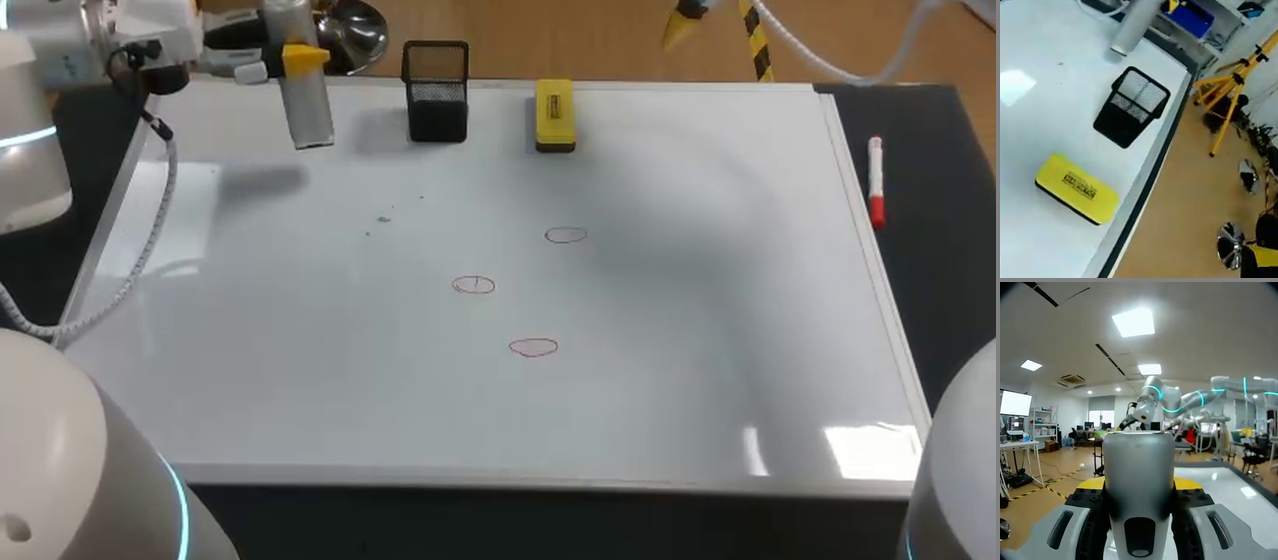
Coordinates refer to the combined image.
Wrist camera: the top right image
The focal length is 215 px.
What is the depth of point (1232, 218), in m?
1.515
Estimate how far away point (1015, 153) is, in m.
0.280
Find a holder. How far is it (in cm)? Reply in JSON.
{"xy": [1132, 104], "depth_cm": 28.5}
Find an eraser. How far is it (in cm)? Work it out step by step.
Pixel: (1077, 188)
Endpoints: (1043, 165), (1113, 213)
Span in the image = √((1113 - 1043)² + (213 - 165)²) = 85 px
Physical span ≈ 11.1 cm
Depth = focal length × physical span / span in the image = 215 × 11.1 / 85 = 28.1 cm
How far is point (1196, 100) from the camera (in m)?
1.982
